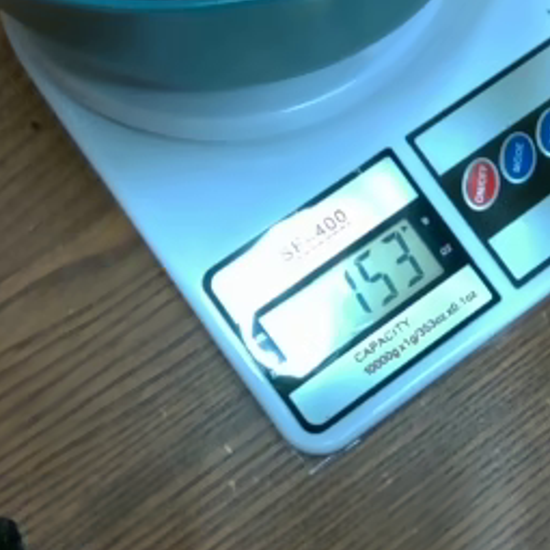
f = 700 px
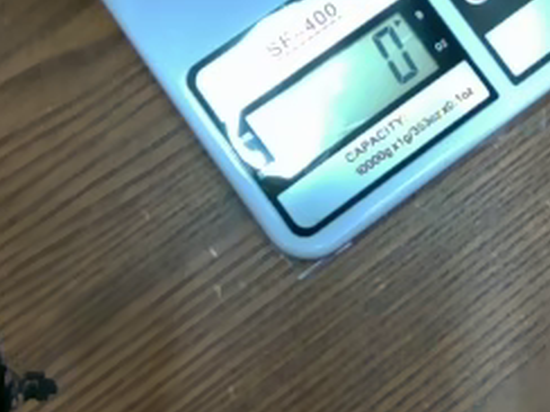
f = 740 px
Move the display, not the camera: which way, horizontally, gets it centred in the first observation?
left
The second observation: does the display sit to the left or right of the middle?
right
